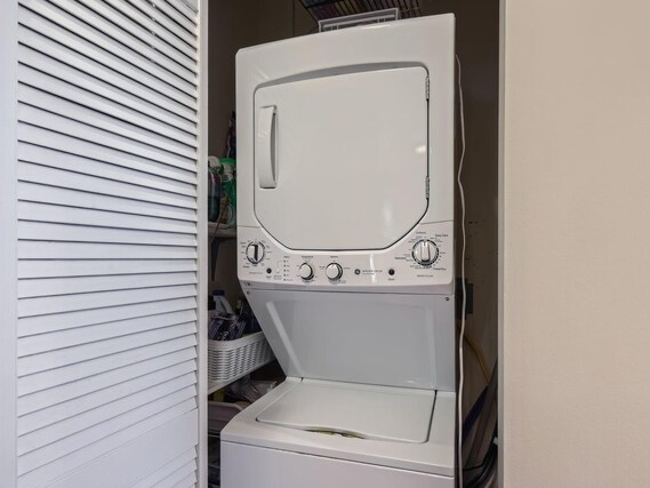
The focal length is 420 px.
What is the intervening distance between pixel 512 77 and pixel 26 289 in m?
1.04

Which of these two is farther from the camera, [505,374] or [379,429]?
[379,429]

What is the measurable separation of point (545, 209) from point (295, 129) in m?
1.02

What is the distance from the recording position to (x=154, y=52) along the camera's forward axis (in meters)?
1.20

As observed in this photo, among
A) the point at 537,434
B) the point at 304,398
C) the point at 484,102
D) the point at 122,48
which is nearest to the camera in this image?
the point at 537,434

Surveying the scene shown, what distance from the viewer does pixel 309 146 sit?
61.1 inches

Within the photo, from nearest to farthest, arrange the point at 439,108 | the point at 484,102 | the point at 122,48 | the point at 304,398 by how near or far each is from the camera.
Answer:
the point at 122,48
the point at 439,108
the point at 304,398
the point at 484,102

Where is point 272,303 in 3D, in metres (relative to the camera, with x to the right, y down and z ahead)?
(-0.21, 0.24, 1.69)

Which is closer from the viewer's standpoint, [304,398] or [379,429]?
[379,429]

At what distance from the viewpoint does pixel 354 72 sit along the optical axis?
1491mm

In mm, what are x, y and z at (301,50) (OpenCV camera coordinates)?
(-86, -706, 1555)

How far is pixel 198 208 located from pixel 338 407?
0.88 meters

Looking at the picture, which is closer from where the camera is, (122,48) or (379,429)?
(122,48)

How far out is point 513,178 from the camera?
0.80 meters

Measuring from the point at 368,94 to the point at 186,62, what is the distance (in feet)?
1.95

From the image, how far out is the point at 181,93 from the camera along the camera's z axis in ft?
4.30

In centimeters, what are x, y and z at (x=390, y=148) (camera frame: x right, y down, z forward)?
(22, -33, 143)

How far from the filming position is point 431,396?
1.67 m

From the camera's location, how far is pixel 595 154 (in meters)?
0.75

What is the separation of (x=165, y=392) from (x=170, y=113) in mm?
814

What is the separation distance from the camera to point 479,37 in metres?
2.04

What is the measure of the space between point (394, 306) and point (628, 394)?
834 mm

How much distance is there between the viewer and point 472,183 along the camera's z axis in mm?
2045
